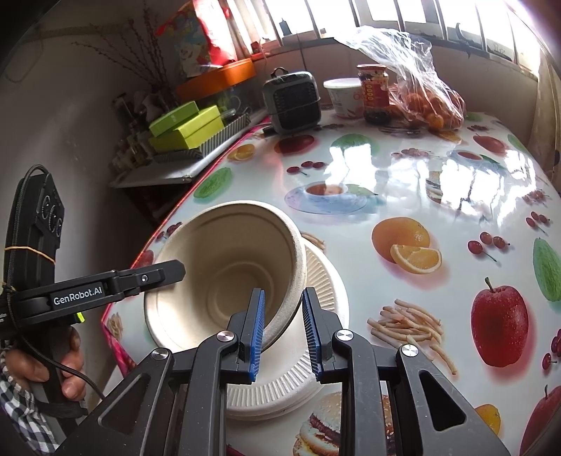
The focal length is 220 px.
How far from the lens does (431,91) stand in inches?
11.50

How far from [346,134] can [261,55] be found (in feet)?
1.756

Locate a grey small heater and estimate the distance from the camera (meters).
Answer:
(293, 102), 0.384 meters

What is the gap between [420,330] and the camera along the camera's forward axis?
0.138m

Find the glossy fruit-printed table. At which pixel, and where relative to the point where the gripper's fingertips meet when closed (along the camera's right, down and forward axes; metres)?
(438,196), offset (0.202, -0.090, 0.089)

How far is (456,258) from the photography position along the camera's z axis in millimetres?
163

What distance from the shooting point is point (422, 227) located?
7.87 inches

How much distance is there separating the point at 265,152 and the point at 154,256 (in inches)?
11.41

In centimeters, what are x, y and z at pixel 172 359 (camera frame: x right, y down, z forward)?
(-4.0, 4.5, 6.5)

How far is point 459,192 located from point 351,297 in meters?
0.214

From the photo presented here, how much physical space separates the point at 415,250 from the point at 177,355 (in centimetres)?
21.4

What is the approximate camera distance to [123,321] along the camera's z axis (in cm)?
23.5

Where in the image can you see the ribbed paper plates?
[295,363]

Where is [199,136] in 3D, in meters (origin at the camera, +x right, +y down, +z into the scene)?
(-0.229, -0.291, 0.533)

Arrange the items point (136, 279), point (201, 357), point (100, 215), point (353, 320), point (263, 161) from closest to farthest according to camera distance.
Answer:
1. point (201, 357)
2. point (136, 279)
3. point (353, 320)
4. point (263, 161)
5. point (100, 215)

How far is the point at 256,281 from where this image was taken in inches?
7.17

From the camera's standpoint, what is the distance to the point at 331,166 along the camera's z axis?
0.318 meters

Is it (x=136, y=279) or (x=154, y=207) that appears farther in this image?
(x=154, y=207)

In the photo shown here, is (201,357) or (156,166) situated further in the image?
(156,166)

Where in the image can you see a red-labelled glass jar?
(375, 93)

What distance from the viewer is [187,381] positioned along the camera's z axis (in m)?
0.063
